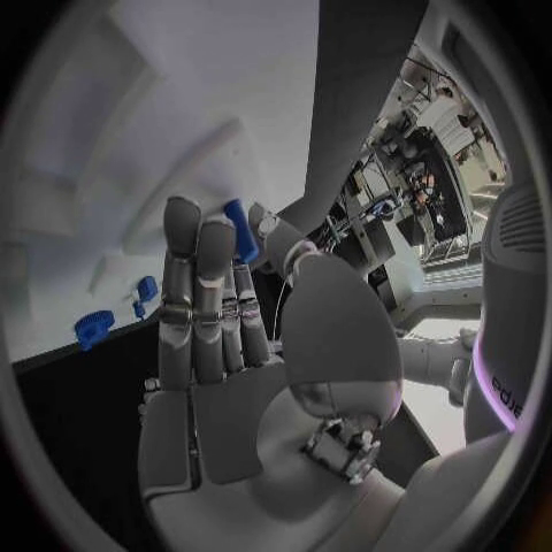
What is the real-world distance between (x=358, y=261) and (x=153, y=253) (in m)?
1.336

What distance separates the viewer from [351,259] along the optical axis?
3.860 feet

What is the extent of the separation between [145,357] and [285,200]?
791 millimetres

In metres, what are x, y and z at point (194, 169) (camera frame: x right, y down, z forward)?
(-0.048, -0.053, 0.081)

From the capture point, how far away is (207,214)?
0.423ft

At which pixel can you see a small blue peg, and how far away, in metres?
(240, 229), 0.121 metres

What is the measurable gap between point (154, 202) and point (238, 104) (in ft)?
0.231

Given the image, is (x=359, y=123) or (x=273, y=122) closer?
(x=273, y=122)

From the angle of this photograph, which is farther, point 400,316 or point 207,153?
point 400,316

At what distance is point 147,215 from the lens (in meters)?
0.083

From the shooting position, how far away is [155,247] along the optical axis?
11.7cm

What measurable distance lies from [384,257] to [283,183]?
132.6cm

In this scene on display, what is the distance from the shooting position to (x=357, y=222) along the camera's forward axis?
1127 millimetres

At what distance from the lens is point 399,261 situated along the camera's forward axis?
106.58 inches

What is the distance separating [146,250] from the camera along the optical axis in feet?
0.361

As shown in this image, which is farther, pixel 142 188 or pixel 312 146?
pixel 312 146

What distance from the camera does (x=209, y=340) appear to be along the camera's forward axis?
80mm

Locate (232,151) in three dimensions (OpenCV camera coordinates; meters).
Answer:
(-0.025, -0.066, 0.088)
